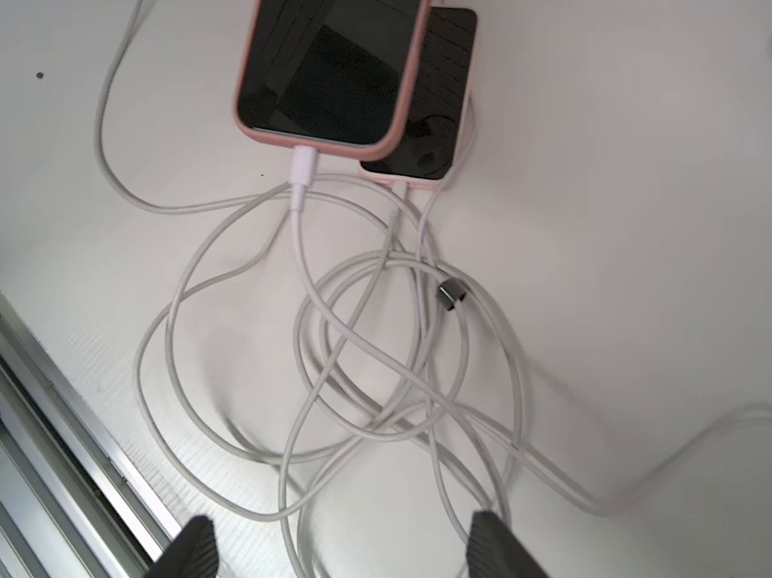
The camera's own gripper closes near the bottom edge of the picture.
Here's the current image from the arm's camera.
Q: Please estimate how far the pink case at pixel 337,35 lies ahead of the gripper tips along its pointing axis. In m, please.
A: 0.133 meters
